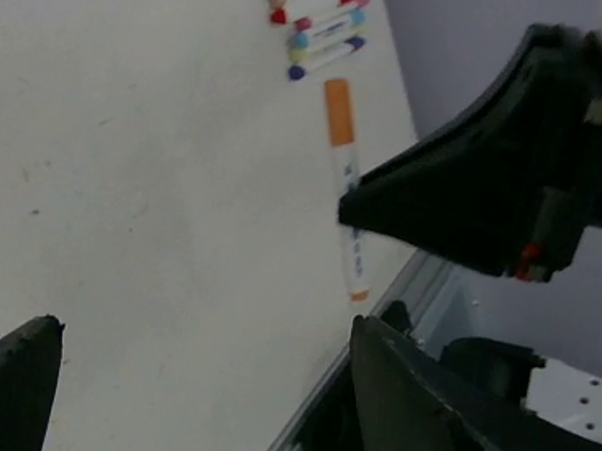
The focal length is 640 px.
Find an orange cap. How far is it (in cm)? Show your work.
Pixel: (338, 89)
Edges: (336, 78), (343, 145)
Size in the image = √((343 − 336)² + (145 − 78)²) = 67 px
Real size ≈ 6.1 cm
Depth = focal length × real size / size in the image = 640 × 6.1 / 67 = 58.3 cm
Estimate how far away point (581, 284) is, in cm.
73.8
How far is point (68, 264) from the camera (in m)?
0.35
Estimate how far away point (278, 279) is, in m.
0.50
